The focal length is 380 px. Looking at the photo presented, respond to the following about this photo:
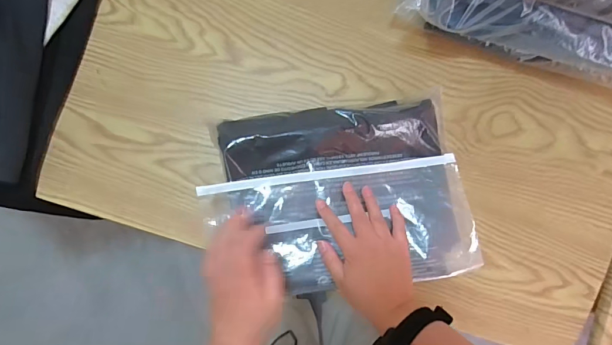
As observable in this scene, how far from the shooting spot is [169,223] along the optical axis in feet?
1.681

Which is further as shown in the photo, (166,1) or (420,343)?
(166,1)

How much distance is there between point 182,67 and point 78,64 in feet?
0.469

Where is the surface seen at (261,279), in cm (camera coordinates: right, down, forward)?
(-4.4, 10.8, 38.1)

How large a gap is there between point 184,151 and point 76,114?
0.523 feet

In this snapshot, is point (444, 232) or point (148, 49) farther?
point (148, 49)

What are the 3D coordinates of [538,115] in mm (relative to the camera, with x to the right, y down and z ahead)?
(318, -77, 519)

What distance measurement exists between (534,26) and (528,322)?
1.240 feet

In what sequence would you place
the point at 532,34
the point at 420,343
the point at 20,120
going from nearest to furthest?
the point at 420,343 < the point at 532,34 < the point at 20,120

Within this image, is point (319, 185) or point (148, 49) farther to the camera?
point (148, 49)

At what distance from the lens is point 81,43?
0.523m

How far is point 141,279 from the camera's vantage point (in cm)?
132.7

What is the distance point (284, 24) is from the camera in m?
0.531

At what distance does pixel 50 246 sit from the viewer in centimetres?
123.4

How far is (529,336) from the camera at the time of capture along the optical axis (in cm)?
50.7

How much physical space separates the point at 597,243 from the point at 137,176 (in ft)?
2.087

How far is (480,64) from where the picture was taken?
0.529 metres

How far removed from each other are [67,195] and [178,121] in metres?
0.182

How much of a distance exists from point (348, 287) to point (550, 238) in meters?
0.298

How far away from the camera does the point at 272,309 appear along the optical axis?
14.73 inches

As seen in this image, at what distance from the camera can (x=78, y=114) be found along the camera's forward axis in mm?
523

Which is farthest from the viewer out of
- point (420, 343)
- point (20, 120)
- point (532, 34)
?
point (20, 120)

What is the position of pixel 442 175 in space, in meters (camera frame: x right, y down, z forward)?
(0.178, 0.004, 0.492)
